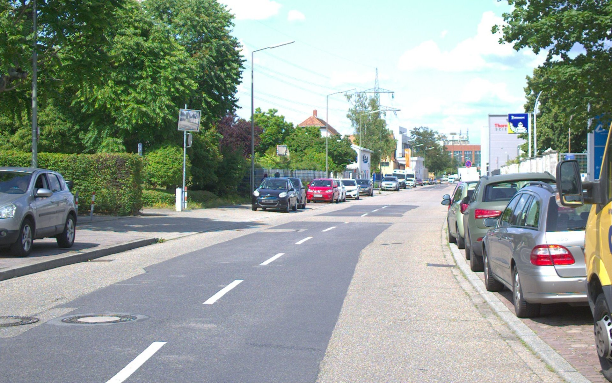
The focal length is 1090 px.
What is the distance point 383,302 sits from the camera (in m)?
13.9

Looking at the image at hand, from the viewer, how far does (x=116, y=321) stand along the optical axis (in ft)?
37.8

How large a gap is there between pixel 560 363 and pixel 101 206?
26.9 meters

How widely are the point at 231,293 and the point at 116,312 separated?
247 centimetres

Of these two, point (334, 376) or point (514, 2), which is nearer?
point (334, 376)

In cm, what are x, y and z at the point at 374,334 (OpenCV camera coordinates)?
(71, 146, 1103)

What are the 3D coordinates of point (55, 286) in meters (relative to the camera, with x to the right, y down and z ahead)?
(-3.58, 1.41, 15.71)

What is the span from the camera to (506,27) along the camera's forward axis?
28033 mm

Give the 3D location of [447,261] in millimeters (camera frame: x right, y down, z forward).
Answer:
(2747, 1400, 20888)

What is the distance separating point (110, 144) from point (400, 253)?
92.2ft

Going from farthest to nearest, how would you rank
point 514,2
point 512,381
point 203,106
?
point 203,106 > point 514,2 > point 512,381

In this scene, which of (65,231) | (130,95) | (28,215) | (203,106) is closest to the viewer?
(28,215)

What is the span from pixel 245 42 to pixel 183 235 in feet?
98.0

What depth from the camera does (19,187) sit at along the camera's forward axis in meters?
21.9

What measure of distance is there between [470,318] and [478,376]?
3769 millimetres

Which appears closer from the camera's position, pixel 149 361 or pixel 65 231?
pixel 149 361

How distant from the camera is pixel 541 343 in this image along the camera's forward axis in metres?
10.5

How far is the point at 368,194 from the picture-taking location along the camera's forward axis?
78.9 metres

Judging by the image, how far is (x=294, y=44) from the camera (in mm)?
60184

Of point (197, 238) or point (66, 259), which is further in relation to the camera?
point (197, 238)

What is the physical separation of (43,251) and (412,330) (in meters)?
11.4

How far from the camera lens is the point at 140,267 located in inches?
756

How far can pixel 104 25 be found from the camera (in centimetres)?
2842
